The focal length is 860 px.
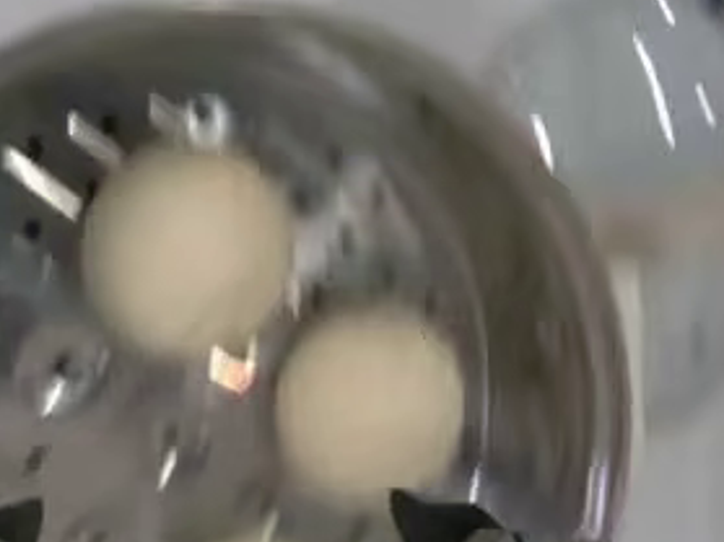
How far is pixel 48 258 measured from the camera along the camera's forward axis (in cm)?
29.0

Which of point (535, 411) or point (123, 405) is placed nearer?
point (123, 405)

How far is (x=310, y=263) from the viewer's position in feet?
1.116

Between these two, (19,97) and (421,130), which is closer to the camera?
(19,97)

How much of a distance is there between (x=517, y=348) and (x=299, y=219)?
0.103 m

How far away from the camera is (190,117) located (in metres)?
0.309

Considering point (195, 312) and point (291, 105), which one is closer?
point (195, 312)

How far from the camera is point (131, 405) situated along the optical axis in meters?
0.312

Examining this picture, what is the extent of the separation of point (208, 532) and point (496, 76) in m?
0.342

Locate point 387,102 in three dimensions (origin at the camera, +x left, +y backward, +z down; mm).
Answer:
(-7, -317, -60)

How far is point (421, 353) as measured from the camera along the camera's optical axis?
32.8 cm

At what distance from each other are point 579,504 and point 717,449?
37.5 cm

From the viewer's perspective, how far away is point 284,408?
0.324 meters

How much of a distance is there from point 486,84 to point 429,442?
0.952 ft

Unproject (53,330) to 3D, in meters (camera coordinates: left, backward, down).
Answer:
(0.111, -0.294, 0.021)

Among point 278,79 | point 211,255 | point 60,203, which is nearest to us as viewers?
point 211,255

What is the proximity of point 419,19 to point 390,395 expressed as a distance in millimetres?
286

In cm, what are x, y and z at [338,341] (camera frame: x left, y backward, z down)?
(1.0, -32.6, 2.6)

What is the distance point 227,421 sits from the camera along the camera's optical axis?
332mm

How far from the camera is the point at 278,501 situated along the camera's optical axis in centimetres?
34.7

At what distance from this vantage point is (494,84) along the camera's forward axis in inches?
21.81

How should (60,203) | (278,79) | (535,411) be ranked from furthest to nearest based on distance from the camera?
(535,411), (278,79), (60,203)

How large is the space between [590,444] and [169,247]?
0.571ft
